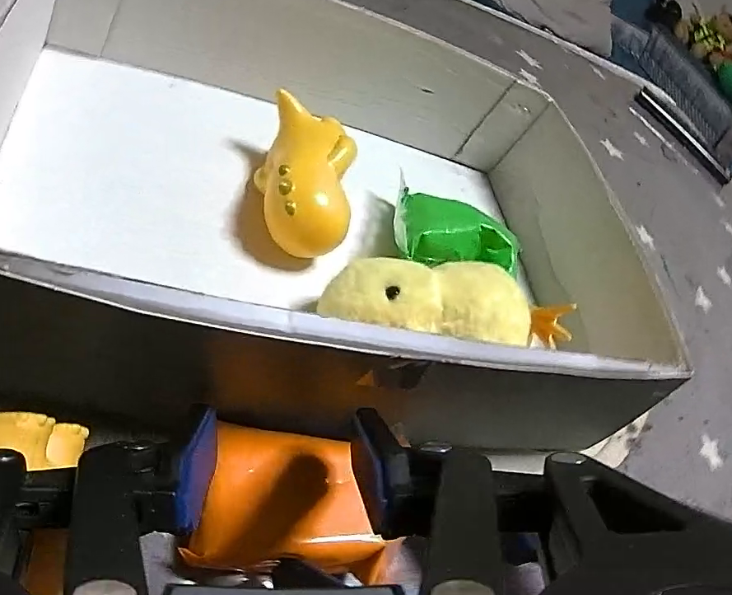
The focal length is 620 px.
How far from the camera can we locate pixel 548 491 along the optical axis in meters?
0.095

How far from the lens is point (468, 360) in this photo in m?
0.168

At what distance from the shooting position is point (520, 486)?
3.98 inches

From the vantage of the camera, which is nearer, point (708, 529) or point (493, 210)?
point (708, 529)

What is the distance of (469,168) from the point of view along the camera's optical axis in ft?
1.227

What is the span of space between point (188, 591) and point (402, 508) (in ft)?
0.169

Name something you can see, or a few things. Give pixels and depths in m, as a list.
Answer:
- orange packet [281,503]: 0.170 m
- plush chick [430,302]: 0.204 m
- green packet [454,236]: 0.266 m
- yellow toy [300,195]: 0.228 m

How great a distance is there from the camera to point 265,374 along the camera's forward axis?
0.160m

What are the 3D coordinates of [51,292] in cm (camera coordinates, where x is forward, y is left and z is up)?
(12.1, 6.8, 0.1)

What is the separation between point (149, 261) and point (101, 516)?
0.155 meters

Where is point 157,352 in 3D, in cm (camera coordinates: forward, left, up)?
(14.5, 5.1, -1.4)

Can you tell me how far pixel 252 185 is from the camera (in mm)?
269

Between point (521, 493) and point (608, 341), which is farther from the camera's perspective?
point (608, 341)

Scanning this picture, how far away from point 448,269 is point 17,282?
0.146m

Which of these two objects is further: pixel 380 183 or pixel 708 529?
pixel 380 183

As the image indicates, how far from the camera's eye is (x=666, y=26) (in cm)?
217.1

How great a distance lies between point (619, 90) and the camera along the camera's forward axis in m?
0.685

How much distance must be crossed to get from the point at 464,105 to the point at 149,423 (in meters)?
0.245
